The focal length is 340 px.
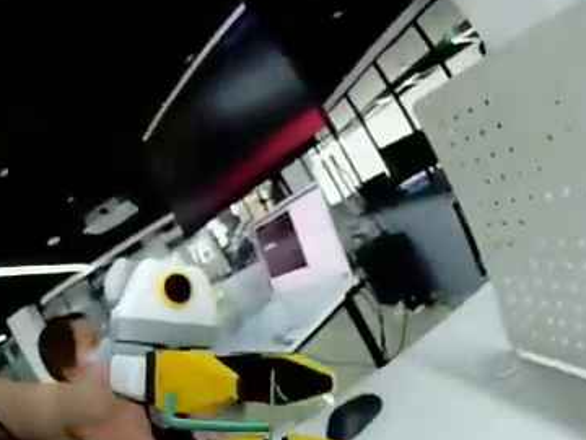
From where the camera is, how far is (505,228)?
34.4cm

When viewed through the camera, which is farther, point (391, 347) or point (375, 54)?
point (375, 54)

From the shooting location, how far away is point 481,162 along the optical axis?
0.34 meters

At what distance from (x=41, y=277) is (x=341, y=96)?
18.928ft

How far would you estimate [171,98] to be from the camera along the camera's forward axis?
2.731 feet

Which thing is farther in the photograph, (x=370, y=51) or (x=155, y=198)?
(x=155, y=198)

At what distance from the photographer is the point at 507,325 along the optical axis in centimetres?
39.9

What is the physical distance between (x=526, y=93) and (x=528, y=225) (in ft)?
0.47

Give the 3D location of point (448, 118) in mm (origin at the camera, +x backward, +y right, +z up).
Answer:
(-350, 174, 120)

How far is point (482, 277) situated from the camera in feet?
6.79

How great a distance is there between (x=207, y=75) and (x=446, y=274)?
2.21m

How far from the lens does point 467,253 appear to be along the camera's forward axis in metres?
2.10

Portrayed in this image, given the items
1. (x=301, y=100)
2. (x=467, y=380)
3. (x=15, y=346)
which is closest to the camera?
(x=467, y=380)

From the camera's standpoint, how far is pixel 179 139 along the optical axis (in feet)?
2.84

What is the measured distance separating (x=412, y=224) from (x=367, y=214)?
56.9cm

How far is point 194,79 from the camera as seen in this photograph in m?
0.76

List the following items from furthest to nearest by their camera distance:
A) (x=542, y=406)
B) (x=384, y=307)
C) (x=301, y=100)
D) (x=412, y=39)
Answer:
(x=412, y=39), (x=384, y=307), (x=301, y=100), (x=542, y=406)

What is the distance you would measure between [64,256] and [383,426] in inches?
231.78

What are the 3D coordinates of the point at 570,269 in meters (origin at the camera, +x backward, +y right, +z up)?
(-0.267, 0.286, -0.036)

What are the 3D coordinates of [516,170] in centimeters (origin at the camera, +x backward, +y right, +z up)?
(-29.4, 22.5, 5.9)

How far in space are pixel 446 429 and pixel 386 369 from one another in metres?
0.22

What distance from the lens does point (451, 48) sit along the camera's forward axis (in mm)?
3165

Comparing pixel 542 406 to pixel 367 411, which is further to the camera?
pixel 367 411
